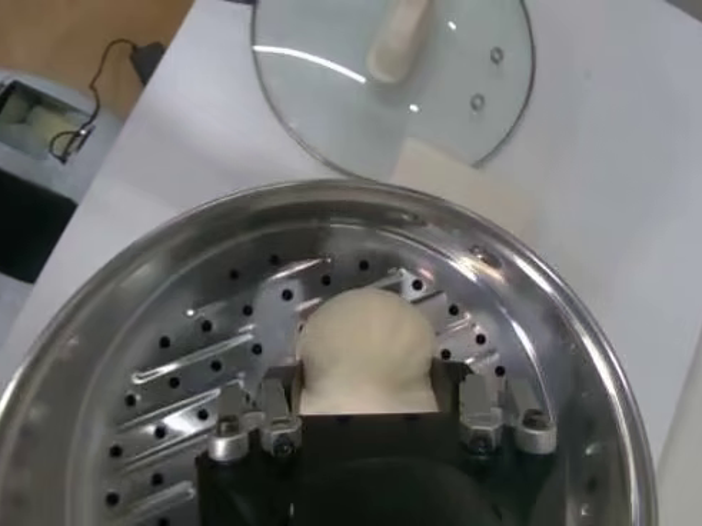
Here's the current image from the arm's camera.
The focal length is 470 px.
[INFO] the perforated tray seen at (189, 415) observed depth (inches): 10
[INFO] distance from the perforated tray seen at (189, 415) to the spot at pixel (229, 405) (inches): 5
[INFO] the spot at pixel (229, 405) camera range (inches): 6
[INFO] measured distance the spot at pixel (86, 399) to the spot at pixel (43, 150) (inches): 37
